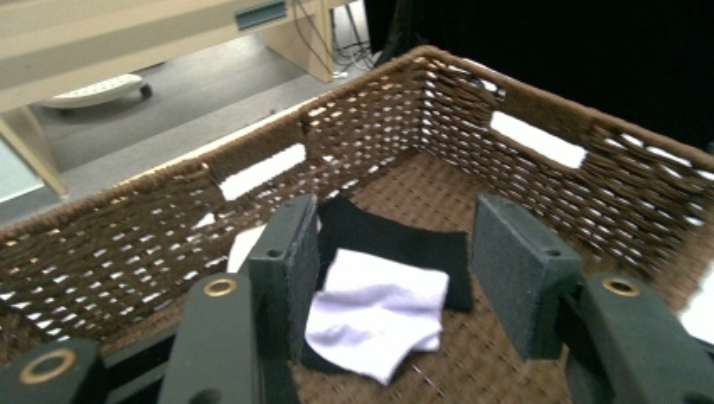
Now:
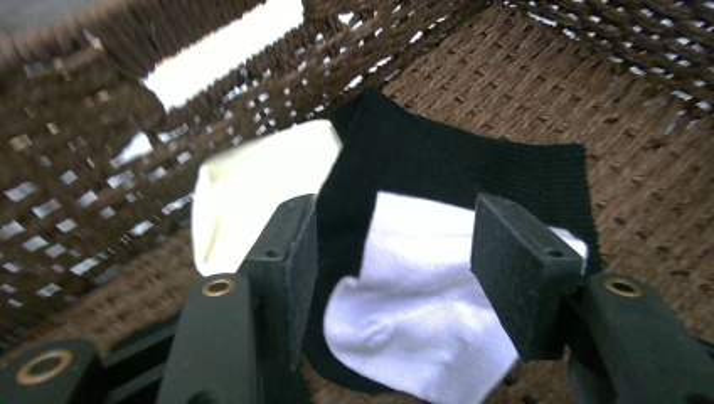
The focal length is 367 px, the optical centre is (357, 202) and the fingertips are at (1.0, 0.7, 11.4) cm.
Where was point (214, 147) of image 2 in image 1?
[247, 224]
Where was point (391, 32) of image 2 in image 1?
[357, 166]
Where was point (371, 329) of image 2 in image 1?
[330, 324]
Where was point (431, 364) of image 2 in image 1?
[366, 349]
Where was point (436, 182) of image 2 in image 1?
[374, 246]
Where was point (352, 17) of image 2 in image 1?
[332, 158]
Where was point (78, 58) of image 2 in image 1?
[197, 173]
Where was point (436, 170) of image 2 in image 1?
[374, 240]
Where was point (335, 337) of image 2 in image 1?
[309, 330]
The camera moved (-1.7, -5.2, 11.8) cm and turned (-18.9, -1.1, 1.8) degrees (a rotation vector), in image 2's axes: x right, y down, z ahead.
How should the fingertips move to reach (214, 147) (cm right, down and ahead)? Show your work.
Same point in image 1: (247, 224)
Lens distortion: small
Corrected for the turn = (247, 224) rotated by (18.9, 1.1, -1.8) degrees = (250, 104)
Shift in y = 104 - 147 = -43 px
Pixels from centre = 104 - 202 = -98 px
Depth = (focal length · move down - pixels from centre · move ahead) / shift = (367 · (-5.2) - (-98) · 11.8) / (-43) = (-1908.4 - (-1156.4)) / (-43) = -752 / (-43) = 17.5 cm
Right of the camera = (x - centre x) · depth / focal length = (214 - 357) · 17.5 / 367 = -6.8 cm
Down from the camera = (y - centre y) · depth / focal length = (147 - 202) · 17.5 / 367 = -2.6 cm
Offset = (right, down, depth) - fingertips = (-6.8, -2.6, 17.5) - (1.0, 0.7, 11.4) = (-7.8, -3.3, 6.1) cm
Between the fingers? no
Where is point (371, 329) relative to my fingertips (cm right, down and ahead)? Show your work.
Same point in image 1: (330, 324)
Lens distortion: small
Corrected for the turn = (330, 324) rotated by (18.9, 1.1, -1.8) degrees = (340, 199)
Shift in y = 199 - 329 = -130 px
Pixels from centre = 199 - 202 = -3 px
Depth = (focal length · move down - pixels from centre · move ahead) / shift = (367 · (-5.2) - (-3) · 11.8) / (-130) = (-1908.4 - (-35.4)) / (-130) = -1873 / (-130) = 14.4 cm
Right of the camera = (x - centre x) · depth / focal length = (371 - 357) · 14.4 / 367 = 0.5 cm
Down from the camera = (y - centre y) · depth / focal length = (329 - 202) · 14.4 / 367 = 5.0 cm
Offset = (right, down, depth) - fingertips = (0.5, 5.0, 14.4) - (1.0, 0.7, 11.4) = (-0.5, 4.3, 3.0) cm
Between the fingers? no
